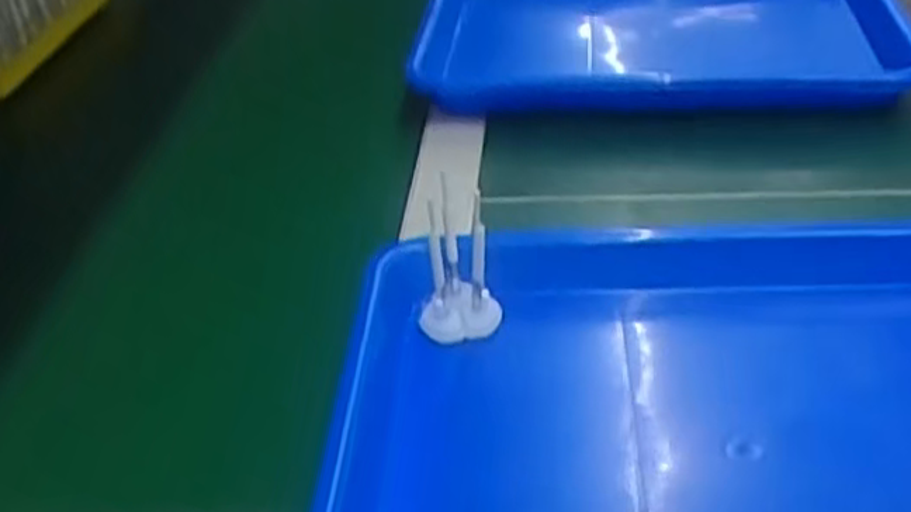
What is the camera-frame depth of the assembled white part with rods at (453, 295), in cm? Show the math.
Edges: (446, 175), (433, 340)
Actual span parallel to the image plane ~ 7.8 cm
Apparent span = sqrt((446 - 433)**2 + (340 - 175)**2) = 166 px
Focal length ~ 950 px
Depth = focal length * actual span / apparent span = 950 * 7.8 / 166 = 44.6 cm
